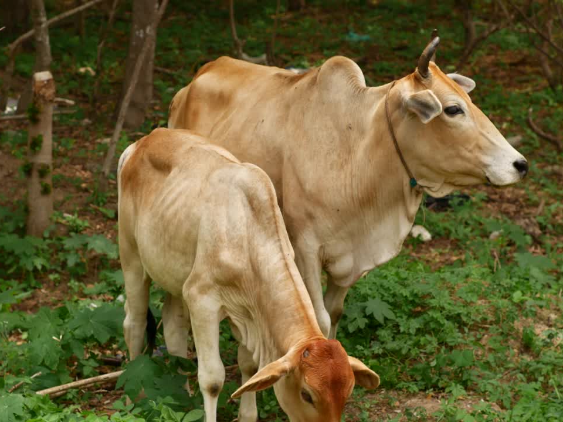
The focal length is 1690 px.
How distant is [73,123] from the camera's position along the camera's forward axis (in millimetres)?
21883

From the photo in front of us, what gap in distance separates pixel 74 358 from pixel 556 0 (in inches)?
410

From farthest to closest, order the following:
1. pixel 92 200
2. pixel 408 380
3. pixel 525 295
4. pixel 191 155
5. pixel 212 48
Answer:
pixel 212 48, pixel 92 200, pixel 525 295, pixel 408 380, pixel 191 155

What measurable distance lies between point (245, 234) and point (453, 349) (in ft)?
13.1

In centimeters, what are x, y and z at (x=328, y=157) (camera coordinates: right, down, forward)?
(29, -33, 1047)

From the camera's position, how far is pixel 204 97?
12425mm

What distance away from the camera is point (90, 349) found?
12.4 meters

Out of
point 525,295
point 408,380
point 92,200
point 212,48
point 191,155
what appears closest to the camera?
point 191,155

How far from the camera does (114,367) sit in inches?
468

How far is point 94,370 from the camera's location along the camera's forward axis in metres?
11.7

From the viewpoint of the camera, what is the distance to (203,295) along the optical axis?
28.2ft

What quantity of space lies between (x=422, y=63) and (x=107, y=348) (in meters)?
3.97

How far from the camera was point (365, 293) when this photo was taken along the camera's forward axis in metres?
12.8

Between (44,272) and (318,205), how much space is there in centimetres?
579

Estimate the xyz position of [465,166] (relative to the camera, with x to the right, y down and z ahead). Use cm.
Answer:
(108, -26, 993)

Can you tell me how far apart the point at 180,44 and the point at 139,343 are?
1806 cm

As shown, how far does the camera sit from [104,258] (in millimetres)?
15970

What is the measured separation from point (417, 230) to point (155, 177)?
752 centimetres

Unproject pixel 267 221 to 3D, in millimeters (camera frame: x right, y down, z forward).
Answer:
(-71, 54, 8398)

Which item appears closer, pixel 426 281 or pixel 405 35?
pixel 426 281

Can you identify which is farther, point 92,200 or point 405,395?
point 92,200

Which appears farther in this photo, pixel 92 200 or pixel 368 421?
pixel 92 200

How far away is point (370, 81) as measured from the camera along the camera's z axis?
80.1ft
